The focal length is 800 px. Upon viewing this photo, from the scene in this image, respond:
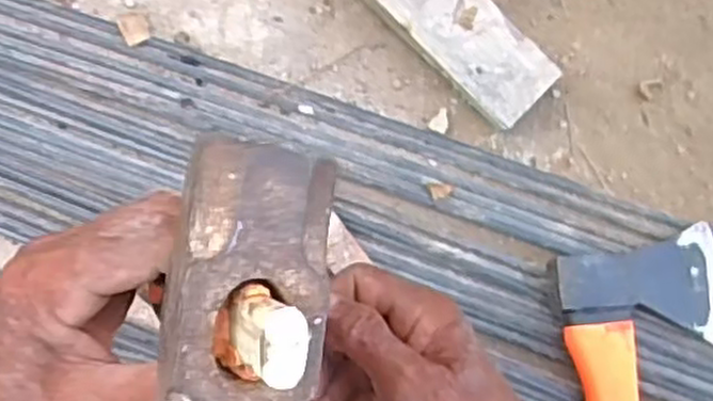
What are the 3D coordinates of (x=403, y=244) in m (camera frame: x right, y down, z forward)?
(0.034, 0.034, 0.594)

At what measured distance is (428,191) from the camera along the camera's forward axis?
0.595 metres

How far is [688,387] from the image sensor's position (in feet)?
1.963

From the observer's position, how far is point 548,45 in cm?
62.6

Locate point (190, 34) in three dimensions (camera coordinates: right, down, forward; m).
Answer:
(-0.126, -0.124, 0.609)

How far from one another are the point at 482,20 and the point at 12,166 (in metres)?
0.354

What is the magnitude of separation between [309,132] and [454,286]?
6.19 inches

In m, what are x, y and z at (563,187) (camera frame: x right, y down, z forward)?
(0.154, -0.008, 0.615)

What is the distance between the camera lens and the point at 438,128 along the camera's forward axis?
611 mm

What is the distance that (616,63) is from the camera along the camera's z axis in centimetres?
62.6

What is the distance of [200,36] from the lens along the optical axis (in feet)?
1.999

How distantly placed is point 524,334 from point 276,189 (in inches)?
16.15

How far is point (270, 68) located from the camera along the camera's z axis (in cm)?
60.7

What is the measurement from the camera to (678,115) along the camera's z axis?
24.75 inches

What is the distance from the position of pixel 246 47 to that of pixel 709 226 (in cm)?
37.1

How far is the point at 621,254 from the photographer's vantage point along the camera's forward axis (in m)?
0.584

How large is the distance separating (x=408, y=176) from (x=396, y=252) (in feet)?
0.189
